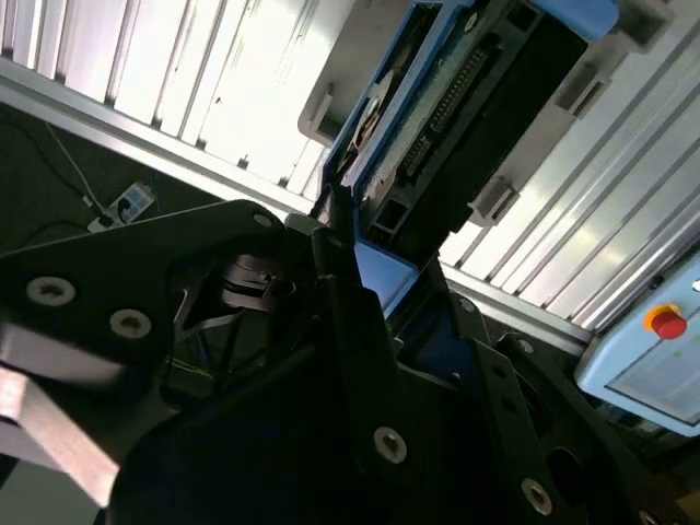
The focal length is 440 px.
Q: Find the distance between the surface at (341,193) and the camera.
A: 148 mm
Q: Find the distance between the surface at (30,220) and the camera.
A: 1330 mm
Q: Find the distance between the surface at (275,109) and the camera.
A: 372 mm
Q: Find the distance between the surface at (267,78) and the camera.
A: 358 mm
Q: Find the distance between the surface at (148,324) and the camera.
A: 67 mm
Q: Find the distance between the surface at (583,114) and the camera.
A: 348 mm
